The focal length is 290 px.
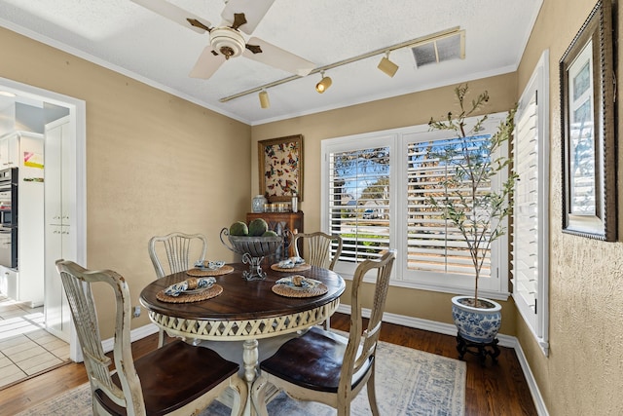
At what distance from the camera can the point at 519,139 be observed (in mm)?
2354

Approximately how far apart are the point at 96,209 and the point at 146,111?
1132 millimetres

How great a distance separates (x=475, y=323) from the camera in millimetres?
2344

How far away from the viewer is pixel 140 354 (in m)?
2.56

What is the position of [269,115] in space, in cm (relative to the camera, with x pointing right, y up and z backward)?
(-61, 133, -414)

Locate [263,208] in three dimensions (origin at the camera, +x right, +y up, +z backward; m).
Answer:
(-0.68, -0.01, -4.07)

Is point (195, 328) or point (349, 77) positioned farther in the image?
point (349, 77)

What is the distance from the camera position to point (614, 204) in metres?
0.93

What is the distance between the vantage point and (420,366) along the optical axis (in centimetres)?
236

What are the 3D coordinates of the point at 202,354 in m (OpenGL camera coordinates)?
(-0.57, -0.77, -1.51)

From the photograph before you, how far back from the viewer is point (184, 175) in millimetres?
3418

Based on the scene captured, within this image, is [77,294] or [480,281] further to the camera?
[480,281]

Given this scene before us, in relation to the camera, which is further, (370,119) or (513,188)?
(370,119)

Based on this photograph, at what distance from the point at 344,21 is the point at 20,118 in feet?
14.9

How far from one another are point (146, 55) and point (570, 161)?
3129 mm

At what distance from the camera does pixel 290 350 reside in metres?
1.57

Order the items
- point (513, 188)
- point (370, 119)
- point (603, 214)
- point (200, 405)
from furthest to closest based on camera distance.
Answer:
point (370, 119) > point (513, 188) > point (200, 405) > point (603, 214)

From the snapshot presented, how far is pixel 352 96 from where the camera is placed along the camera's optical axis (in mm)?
3461

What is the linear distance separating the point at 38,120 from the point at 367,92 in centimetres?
452

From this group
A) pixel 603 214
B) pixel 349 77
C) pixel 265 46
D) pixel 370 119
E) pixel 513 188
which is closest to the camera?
pixel 603 214

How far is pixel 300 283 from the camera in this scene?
161 cm

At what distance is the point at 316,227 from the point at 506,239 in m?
2.08

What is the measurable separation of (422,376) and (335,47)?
2.73 meters
